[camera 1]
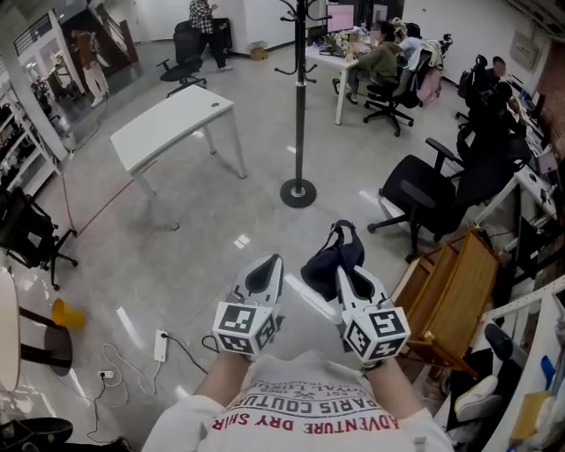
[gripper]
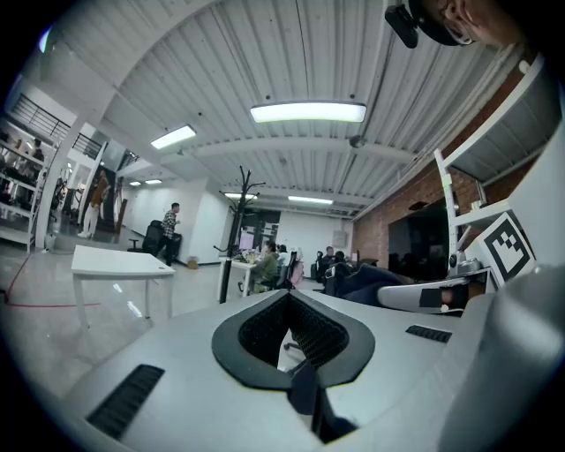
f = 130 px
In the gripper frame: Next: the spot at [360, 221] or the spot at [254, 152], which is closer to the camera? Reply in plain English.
I'd say the spot at [254, 152].
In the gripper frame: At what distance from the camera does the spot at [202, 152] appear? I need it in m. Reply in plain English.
The spot at [202, 152] sits about 2.39 metres away.
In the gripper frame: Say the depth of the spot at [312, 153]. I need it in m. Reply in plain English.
Looks like 2.35 metres.
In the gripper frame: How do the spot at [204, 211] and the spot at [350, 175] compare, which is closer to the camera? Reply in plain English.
The spot at [350, 175], I think.
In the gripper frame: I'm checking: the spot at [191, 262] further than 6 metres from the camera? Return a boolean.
false
